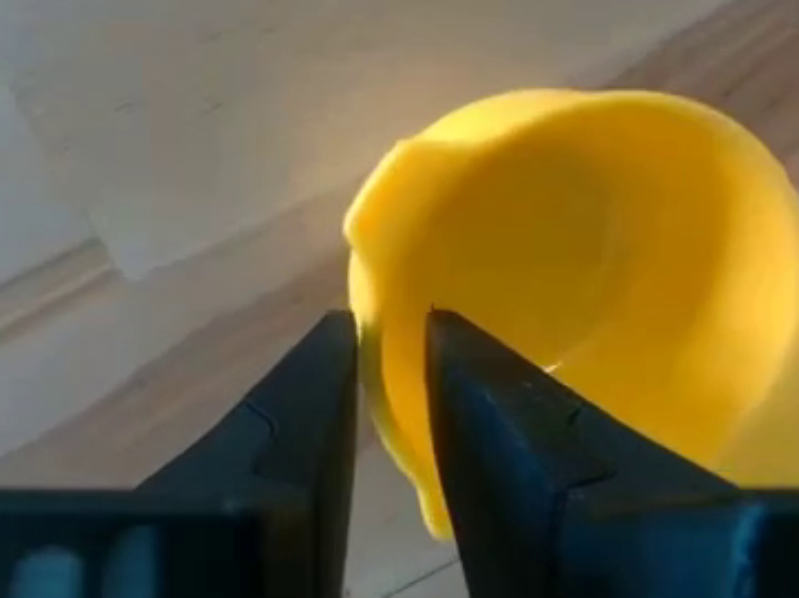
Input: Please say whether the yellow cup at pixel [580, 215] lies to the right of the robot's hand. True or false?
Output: True
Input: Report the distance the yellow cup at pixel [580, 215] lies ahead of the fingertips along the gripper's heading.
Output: 2.7 centimetres
